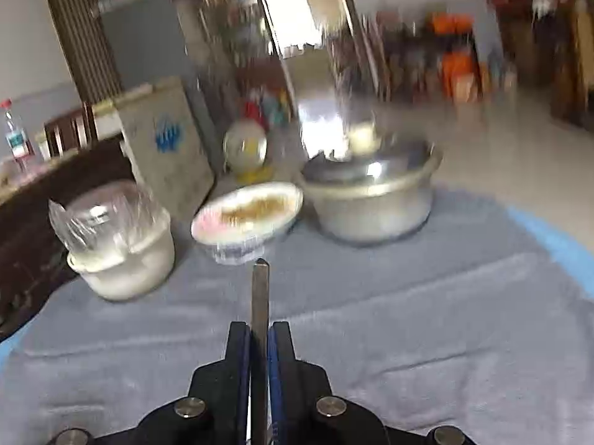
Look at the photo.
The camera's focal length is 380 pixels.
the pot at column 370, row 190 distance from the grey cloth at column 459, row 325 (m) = 0.20
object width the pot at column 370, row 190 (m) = 0.19
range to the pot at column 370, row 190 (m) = 0.46
